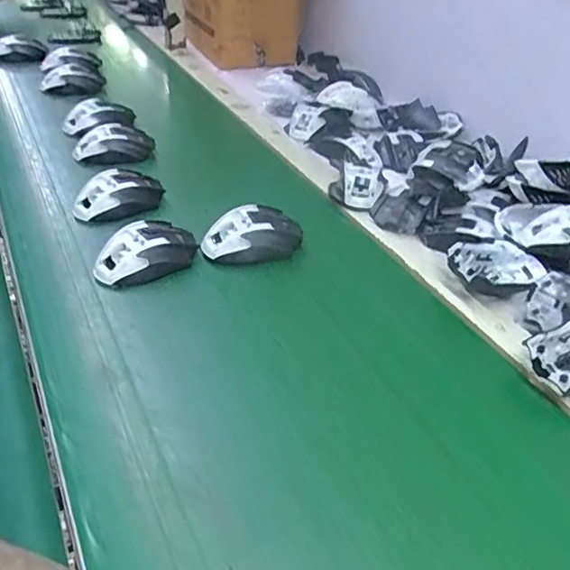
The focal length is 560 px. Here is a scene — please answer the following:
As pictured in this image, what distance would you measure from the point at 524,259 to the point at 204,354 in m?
0.38

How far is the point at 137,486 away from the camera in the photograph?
0.41 metres

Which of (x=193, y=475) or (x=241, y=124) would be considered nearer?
(x=193, y=475)

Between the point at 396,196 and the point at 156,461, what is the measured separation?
45.9cm

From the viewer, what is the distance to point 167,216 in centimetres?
71.2

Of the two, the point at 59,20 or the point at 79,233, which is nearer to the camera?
the point at 79,233

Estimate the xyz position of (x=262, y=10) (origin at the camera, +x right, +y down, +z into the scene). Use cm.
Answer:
(-4.5, -56.1, 114.9)

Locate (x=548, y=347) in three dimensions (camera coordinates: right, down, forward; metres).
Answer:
(0.240, 0.057, 0.511)

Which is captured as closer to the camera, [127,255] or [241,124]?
[127,255]

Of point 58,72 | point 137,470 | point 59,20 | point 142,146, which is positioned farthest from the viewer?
point 59,20

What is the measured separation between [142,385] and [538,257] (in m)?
0.45

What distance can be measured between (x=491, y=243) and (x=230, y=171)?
378 mm

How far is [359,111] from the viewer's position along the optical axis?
0.93 metres

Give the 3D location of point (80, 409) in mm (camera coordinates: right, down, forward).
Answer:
(-170, 103, 469)

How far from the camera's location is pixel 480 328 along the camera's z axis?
0.58 metres

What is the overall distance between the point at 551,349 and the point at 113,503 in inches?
15.47

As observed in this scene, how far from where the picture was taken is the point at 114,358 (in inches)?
20.17

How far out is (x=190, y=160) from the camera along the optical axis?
2.720ft

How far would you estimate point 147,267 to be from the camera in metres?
0.60

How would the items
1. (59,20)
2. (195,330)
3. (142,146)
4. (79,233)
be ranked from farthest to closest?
(59,20) > (142,146) > (79,233) > (195,330)

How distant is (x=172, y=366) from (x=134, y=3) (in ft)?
4.64

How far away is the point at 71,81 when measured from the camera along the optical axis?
102.6 cm

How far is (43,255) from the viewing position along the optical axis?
0.65 meters
